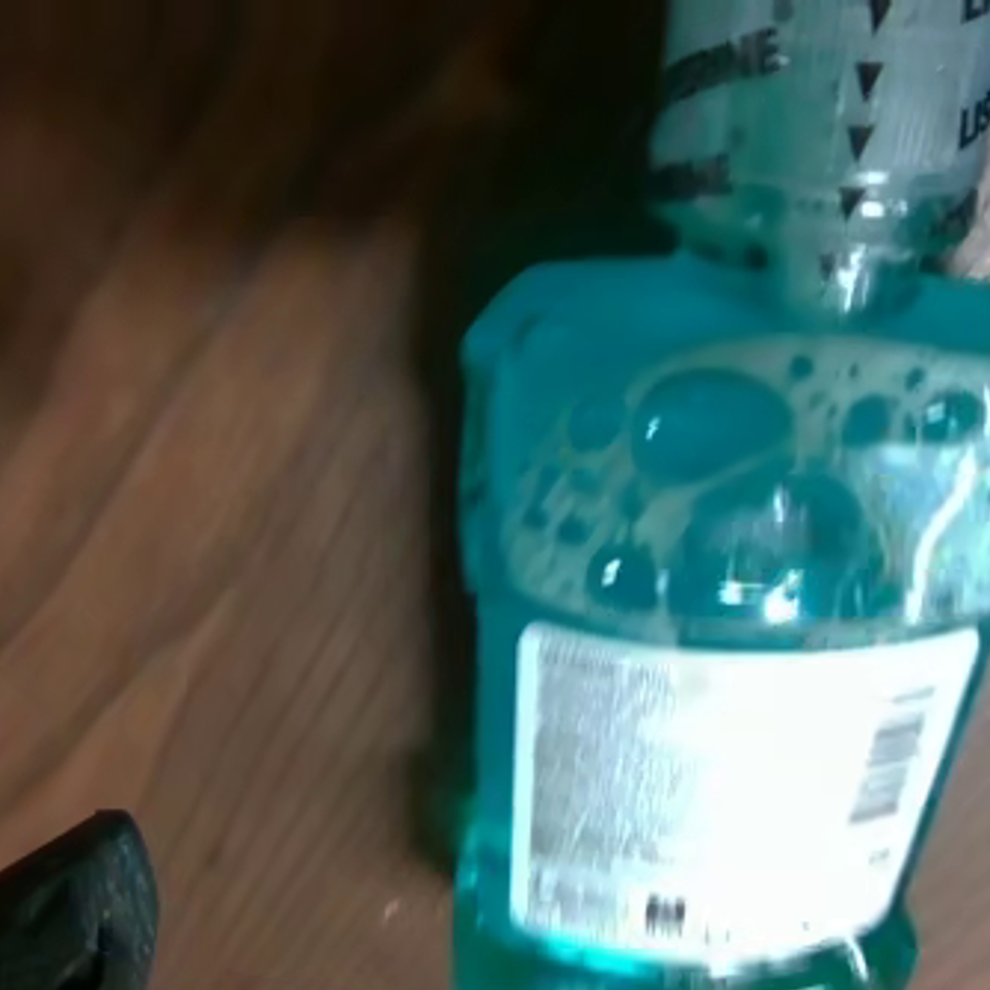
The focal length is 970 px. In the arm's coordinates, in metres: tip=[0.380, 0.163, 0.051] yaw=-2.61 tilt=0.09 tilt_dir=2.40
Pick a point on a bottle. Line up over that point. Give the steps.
Bottle: at (733, 597)
Going straight down, the gripper lands at: (569, 706)
Offset right in the image ~ 0.018 m
Offset up in the image ~ 0.017 m
Image right, in the arm's axes = (cos(yaw), sin(yaw)) = (cos(-2.61), sin(-2.61)) = (-0.862, -0.507)
Image up, in the arm's axes = (-sin(yaw), cos(yaw)) = (0.507, -0.862)
Move = offset right * image right + offset up * image up = 0.018 * (-0.862, -0.507) + 0.017 * (0.507, -0.862) = (-0.007, -0.024) m
New position = tip + move = (0.380, 0.163) + (-0.007, -0.024) = (0.373, 0.139) m
Distance to move = sqrt((-0.007)**2 + (-0.024)**2) = 0.025 m
Lined up already (within 0.02 m)? 0.025 >= 0.02, so no
